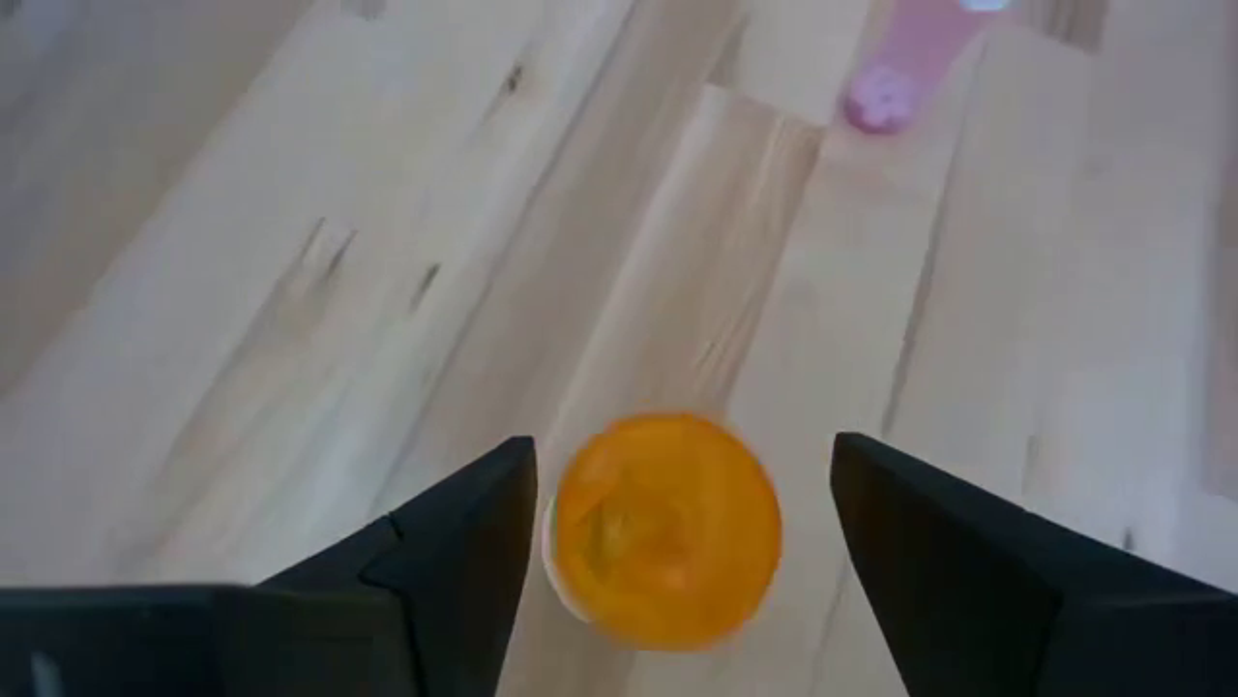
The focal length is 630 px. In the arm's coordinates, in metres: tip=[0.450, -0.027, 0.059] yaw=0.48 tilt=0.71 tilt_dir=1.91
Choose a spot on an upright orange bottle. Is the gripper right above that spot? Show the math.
Upright orange bottle: pixel (664, 527)
Going straight down, the gripper lands at: (681, 465)
Offset right in the picture ≈ -0.003 m
Offset up in the picture ≈ -0.011 m
Picture right, in the arm's axes = (cos(yaw), sin(yaw)) = (cos(0.48), sin(0.48)) = (0.887, 0.462)
Picture up, in the arm's axes = (-sin(yaw), cos(yaw)) = (-0.462, 0.887)
Move = offset right × picture right + offset up × picture up = -0.003 × (0.887, 0.462) + (-0.011) × (-0.462, 0.887) = (0.002, -0.011) m
Goal = tip + move = (0.450, -0.027) + (0.002, -0.011) = (0.452, -0.038) m
Length of the move = √(0.002² + (-0.011)²) = 0.011 m
Lined up (within 0.02 m)? 0.011 < 0.02, so yes
